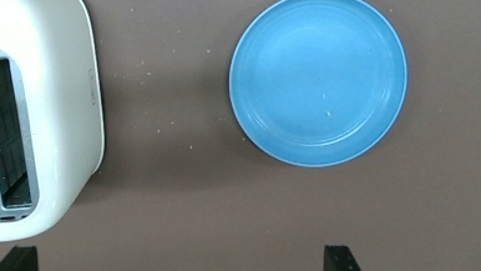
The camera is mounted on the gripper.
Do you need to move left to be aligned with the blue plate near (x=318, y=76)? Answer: no
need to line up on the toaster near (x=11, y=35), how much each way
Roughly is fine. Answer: 15 centimetres left and 7 centimetres up should do it.
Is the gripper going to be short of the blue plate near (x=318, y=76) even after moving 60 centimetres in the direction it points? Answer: no
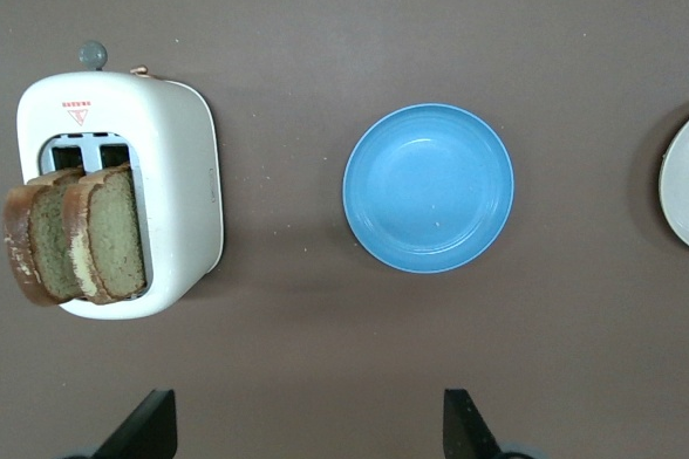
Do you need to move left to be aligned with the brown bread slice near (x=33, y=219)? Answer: yes
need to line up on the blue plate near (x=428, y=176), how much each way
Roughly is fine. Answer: 11 centimetres right and 9 centimetres up should do it.
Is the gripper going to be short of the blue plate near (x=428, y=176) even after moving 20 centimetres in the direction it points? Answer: yes
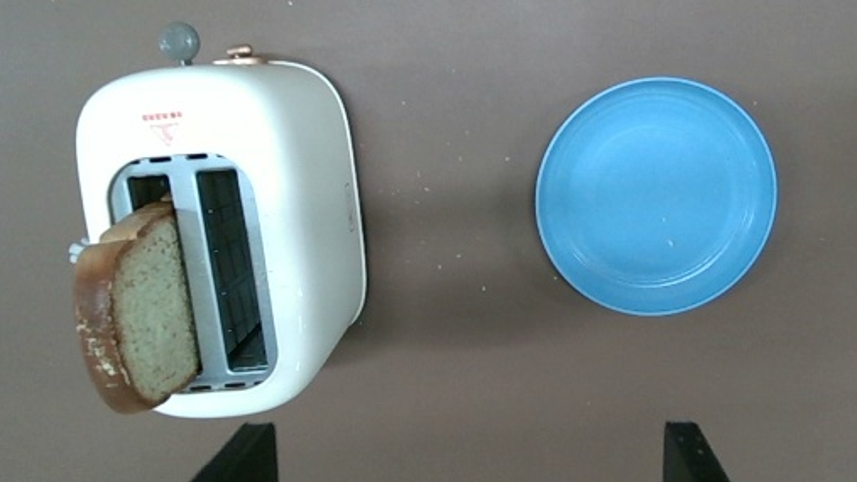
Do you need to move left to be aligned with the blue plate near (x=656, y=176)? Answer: no
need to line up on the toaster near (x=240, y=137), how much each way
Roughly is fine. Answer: 15 centimetres left and 7 centimetres up should do it.
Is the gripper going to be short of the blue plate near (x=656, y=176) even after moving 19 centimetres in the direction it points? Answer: yes
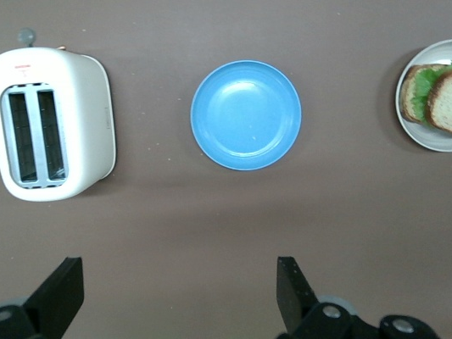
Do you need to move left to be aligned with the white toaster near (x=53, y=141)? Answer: yes
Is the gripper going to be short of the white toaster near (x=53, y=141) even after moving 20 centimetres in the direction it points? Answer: yes
